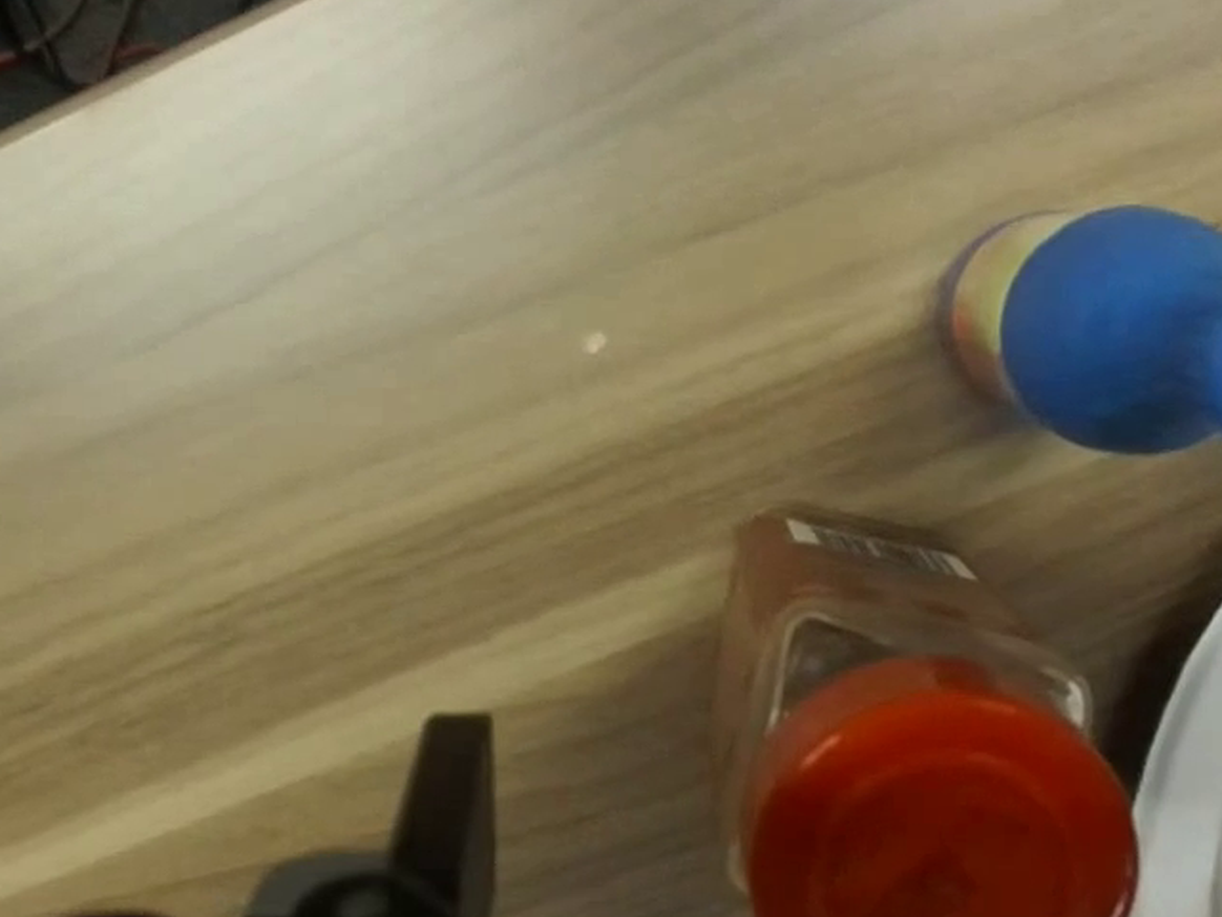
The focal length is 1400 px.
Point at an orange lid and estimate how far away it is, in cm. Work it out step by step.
Position in the image: (946, 833)
Endpoints: (749, 851), (1135, 851)
Span in pixels = 1135 - 749 = 386 px
True span ≈ 4.3 cm
Distance from the camera = focal length × true span / span in pixels = 1400 × 4.3 / 386 = 15.6 cm
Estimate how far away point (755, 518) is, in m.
0.257
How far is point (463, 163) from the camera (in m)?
0.245
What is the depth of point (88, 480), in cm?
26.1
